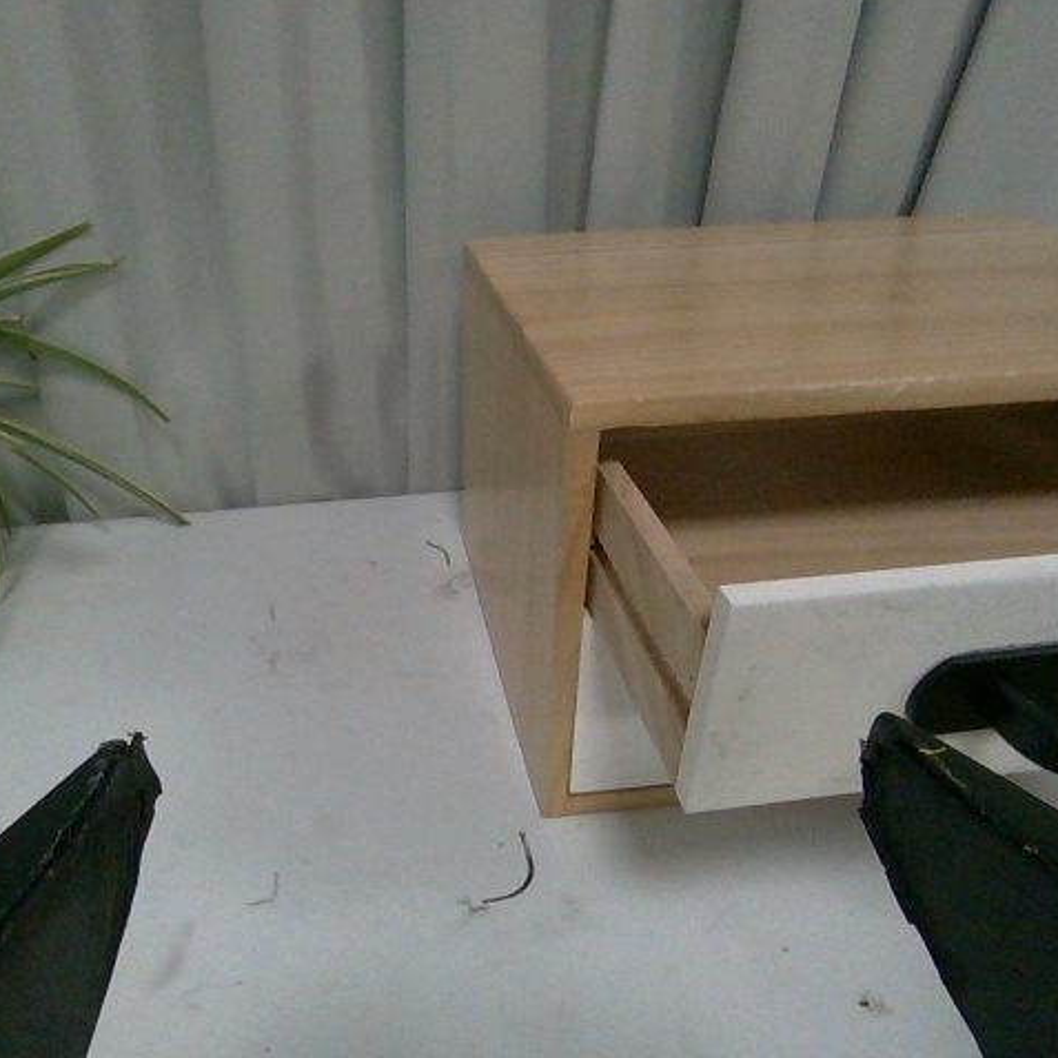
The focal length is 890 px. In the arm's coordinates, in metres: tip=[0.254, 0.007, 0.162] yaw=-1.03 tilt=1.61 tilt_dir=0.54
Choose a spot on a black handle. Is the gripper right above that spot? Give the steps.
Black handle: at (1036, 695)
Where the gripper would land: below the picture
Gap right in the picture ≈ 0.171 m
Gap up in the picture ≈ 0.117 m
Picture right, in the arm's axes = (cos(yaw), sin(yaw)) = (cos(-1.03), sin(-1.03)) = (0.515, -0.857)
Picture up, in the arm's axes = (-sin(yaw), cos(yaw)) = (0.857, 0.515)
Move = gap right × picture right + gap up × picture up = 0.171 × (0.515, -0.857) + 0.117 × (0.857, 0.515) = (0.188, -0.086) m
Target = tip + move = (0.254, 0.007) + (0.188, -0.086) = (0.442, -0.079) m
Length of the move = √(0.188² + (-0.086)²) = 0.207 m
Lined up (within 0.02 m)? 0.207 ≥ 0.02, so no
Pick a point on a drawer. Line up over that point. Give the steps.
Drawer: at (866, 657)
Where the gripper would land: below the picture
Gap right in the picture ≈ 0.118 m
Gap up in the picture ≈ 0.116 m
Picture right, in the arm's axes = (cos(yaw), sin(yaw)) = (cos(-1.03), sin(-1.03)) = (0.515, -0.857)
Picture up, in the arm's axes = (-sin(yaw), cos(yaw)) = (0.857, 0.515)
Move = gap right × picture right + gap up × picture up = 0.118 × (0.515, -0.857) + 0.116 × (0.857, 0.515) = (0.160, -0.041) m
Target = tip + move = (0.254, 0.007) + (0.160, -0.041) = (0.414, -0.034) m
Length of the move = √(0.160² + (-0.041)²) = 0.165 m
Lined up to begin with (within 0.02 m)? 0.165 ≥ 0.02, so no
